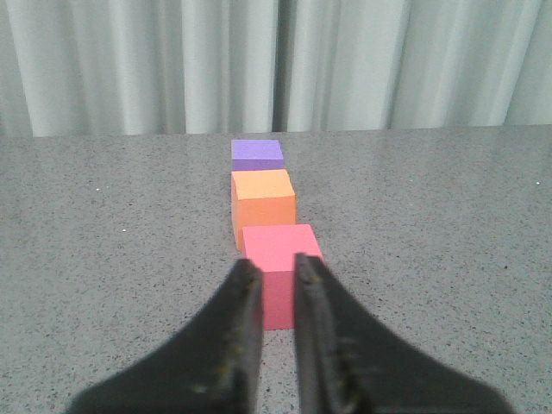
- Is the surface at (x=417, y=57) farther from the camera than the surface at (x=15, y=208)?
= yes
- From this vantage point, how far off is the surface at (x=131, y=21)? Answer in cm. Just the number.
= 61.4
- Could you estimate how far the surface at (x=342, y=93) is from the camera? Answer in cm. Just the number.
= 75.3
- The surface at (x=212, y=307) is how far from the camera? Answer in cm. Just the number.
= 9.1
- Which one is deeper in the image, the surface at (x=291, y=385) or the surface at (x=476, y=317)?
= surface at (x=476, y=317)
